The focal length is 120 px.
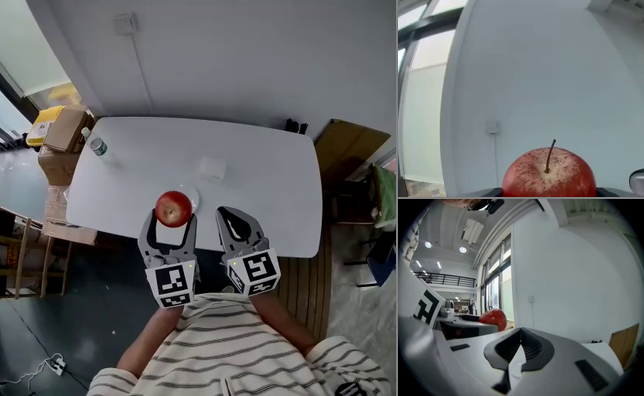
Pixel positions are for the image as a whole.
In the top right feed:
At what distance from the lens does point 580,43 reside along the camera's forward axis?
90.7 centimetres

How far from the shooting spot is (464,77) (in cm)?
87.4

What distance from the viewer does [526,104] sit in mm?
786

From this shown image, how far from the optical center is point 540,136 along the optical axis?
720 mm

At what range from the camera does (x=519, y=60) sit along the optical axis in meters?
0.880

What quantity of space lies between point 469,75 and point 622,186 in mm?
1364

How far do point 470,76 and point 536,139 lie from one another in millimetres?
612

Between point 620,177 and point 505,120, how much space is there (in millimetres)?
914

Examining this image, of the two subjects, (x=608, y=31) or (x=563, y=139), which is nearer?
(x=563, y=139)

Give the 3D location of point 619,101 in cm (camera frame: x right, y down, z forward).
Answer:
(72.4, -1.3, 75.1)

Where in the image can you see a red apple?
[548, 194]

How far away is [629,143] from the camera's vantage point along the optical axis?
2.124 ft

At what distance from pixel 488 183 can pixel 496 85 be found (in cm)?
62.4

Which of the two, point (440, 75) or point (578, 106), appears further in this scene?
point (440, 75)

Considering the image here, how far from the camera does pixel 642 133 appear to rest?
25.97 inches

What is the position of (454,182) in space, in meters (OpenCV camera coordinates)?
(-0.465, 0.514, 0.669)

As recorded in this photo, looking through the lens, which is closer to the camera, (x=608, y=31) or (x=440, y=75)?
(x=608, y=31)

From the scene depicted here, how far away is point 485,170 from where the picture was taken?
68.7 centimetres
